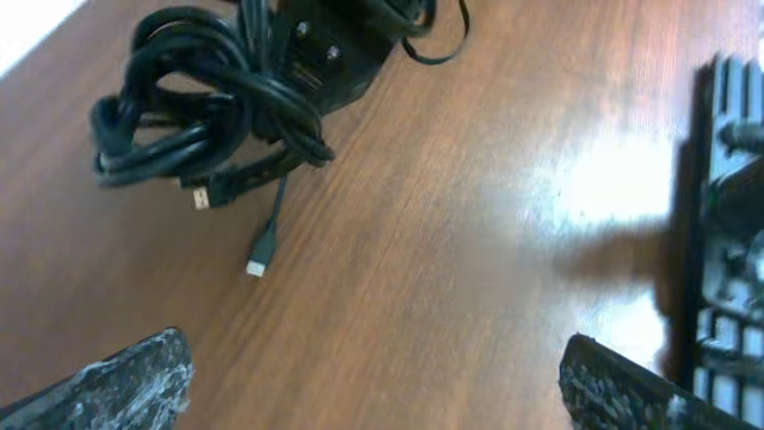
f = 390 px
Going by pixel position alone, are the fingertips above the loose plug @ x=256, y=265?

no

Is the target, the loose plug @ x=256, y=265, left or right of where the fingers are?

left

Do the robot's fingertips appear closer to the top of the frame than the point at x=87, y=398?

yes

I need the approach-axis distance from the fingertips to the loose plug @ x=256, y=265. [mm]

roughly 216 mm

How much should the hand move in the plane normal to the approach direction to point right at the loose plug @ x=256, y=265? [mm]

left by 111 mm and down by 118 mm

